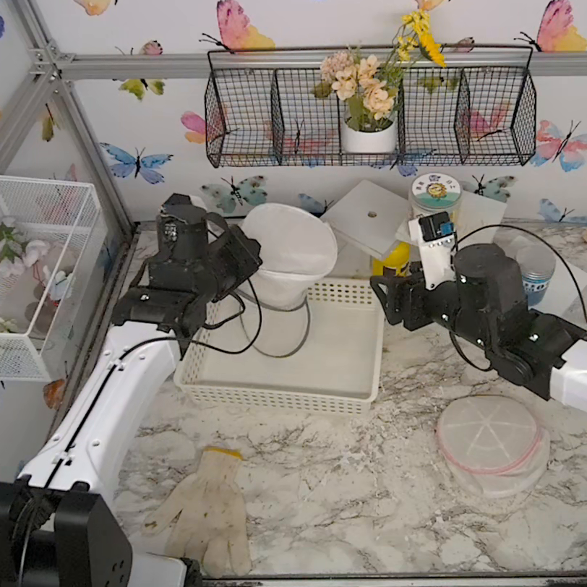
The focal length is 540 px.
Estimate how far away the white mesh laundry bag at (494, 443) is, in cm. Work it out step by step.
True size ≈ 17.8 cm
Edge pixels: (453, 402), (535, 484)
Size in the image = √((535 - 453)² + (484 - 402)²) = 116 px
Depth = focal length · true size / size in the image = 540 · 17.8 / 116 = 82.9 cm
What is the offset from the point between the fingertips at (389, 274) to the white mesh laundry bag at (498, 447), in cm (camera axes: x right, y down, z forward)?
17.3, 26.8, 6.6
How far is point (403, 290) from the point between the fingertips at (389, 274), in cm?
9.3
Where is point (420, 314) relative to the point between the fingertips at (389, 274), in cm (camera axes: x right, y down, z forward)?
3.5, 5.2, -8.2
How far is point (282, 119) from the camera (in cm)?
101.8
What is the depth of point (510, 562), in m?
0.804
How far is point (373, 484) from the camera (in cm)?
87.5
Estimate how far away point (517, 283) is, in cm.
58.2
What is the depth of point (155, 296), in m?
0.582
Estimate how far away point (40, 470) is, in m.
0.429
